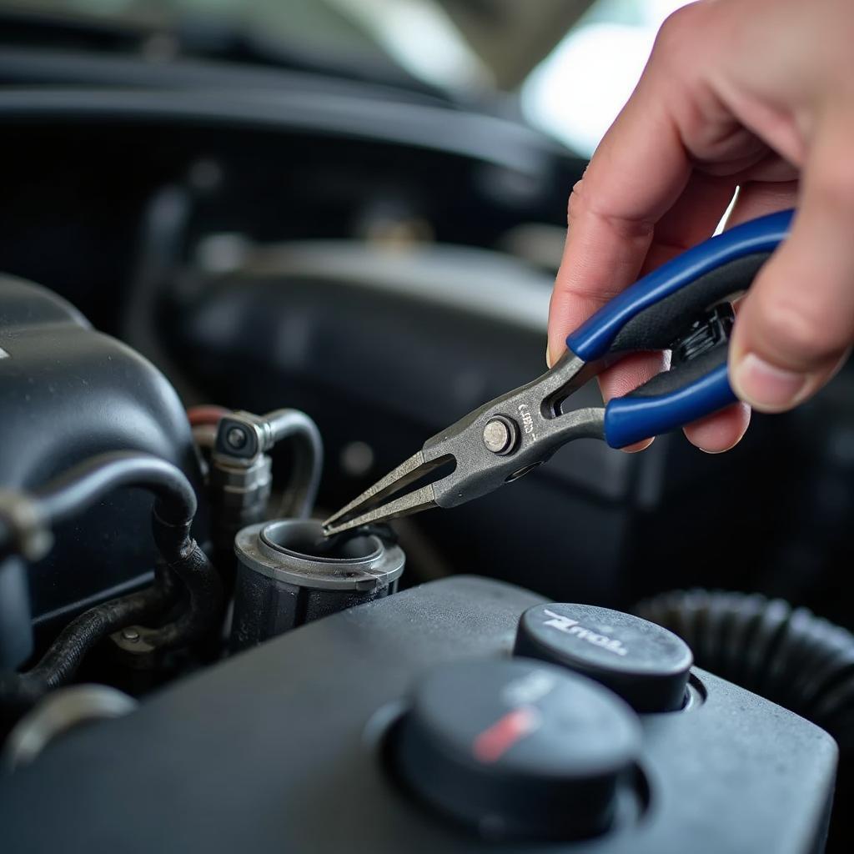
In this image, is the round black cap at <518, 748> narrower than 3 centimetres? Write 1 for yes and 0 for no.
0
